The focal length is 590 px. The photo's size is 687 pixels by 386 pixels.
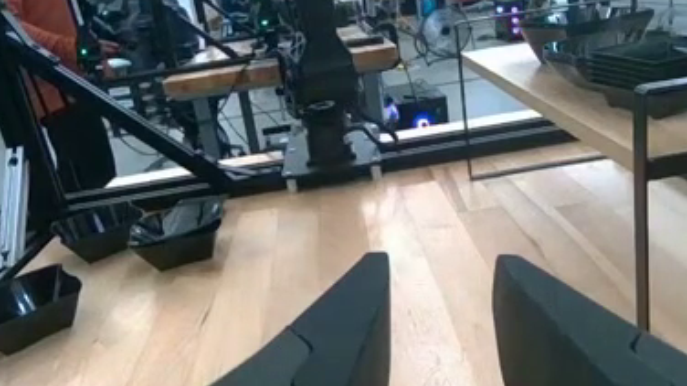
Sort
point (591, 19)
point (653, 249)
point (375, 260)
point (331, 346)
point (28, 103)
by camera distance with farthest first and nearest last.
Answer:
point (28, 103) → point (653, 249) → point (591, 19) → point (375, 260) → point (331, 346)

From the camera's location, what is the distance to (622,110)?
0.347 metres

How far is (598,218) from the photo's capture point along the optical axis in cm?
55.7

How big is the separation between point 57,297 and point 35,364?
0.058m

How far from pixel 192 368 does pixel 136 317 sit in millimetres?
111

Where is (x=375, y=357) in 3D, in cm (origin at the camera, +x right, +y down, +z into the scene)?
(0.5, 2.3, 8.3)

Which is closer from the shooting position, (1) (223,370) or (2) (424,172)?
(1) (223,370)

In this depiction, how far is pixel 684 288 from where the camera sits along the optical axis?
428 mm

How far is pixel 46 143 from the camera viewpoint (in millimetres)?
760

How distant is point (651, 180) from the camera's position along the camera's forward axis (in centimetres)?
27.8

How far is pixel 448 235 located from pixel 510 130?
0.295 metres

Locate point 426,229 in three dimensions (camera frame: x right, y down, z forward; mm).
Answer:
(85, 37, 595)

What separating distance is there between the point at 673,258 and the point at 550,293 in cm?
45.4

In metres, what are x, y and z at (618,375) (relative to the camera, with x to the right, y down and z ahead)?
(0.030, 0.020, 0.062)

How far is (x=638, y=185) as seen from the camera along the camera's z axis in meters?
0.282

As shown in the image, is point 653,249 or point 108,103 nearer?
point 653,249

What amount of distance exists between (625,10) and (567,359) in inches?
16.53

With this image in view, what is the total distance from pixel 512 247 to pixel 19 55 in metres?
0.594

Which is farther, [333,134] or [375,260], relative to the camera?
[333,134]

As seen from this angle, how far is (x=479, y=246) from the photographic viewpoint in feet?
1.781

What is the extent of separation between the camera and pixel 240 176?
0.787 meters

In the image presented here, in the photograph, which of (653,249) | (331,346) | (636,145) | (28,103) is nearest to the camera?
(331,346)

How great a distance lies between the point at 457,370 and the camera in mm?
385
